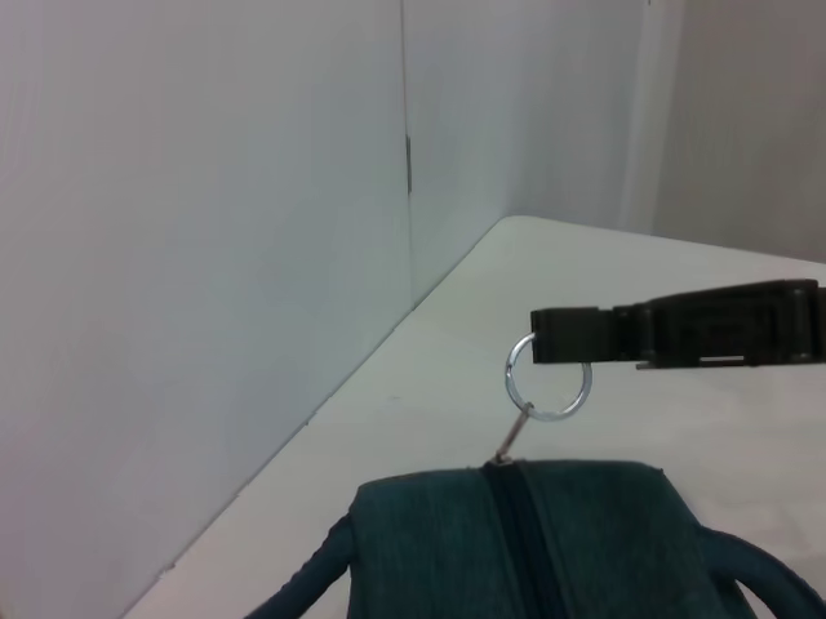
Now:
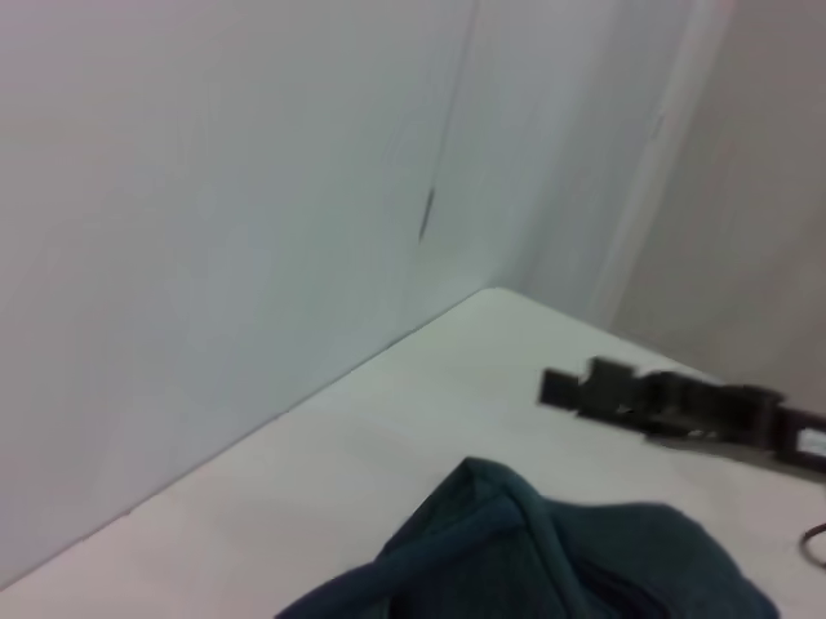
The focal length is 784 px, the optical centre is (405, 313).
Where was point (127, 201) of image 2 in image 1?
[49, 262]
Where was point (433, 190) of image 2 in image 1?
[406, 139]
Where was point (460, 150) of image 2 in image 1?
[424, 88]
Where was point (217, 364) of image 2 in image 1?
[219, 390]
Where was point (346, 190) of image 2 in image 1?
[305, 171]
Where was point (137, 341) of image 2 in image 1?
[117, 397]
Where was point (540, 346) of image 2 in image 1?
[568, 267]
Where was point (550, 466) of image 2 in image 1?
[603, 395]
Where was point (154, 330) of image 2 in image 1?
[133, 381]
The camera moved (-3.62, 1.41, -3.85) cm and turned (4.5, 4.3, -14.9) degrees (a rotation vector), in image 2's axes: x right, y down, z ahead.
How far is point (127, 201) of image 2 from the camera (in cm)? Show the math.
In image 1: (49, 262)
Lens distortion: small
Without the rotation = (49, 262) rotated by (-4.5, -4.3, 14.9) degrees = (-3, 222)
Shift in x = -3 - 127 = -130 px
Pixels from centre = -3 - 405 = -408 px
Depth = (focal length * move right - pixels from centre * move ahead) / shift = (784 * (-3.62) - (-408) * (-3.85)) / (-130) = (-2838.08 - 1570.8) / (-130) = -4408.88 / (-130) = 33.9 cm
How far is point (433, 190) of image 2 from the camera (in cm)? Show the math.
In image 1: (406, 139)
Lens distortion: small
Without the rotation = (406, 139) rotated by (-4.5, -4.3, 14.9) degrees = (384, 200)
Shift in x = 384 - 433 = -49 px
Pixels from centre = 384 - 405 = -21 px
Depth = (focal length * move right - pixels from centre * move ahead) / shift = (784 * (-3.62) - (-21) * (-3.85)) / (-49) = (-2838.08 - 80.85) / (-49) = -2918.93 / (-49) = 59.6 cm
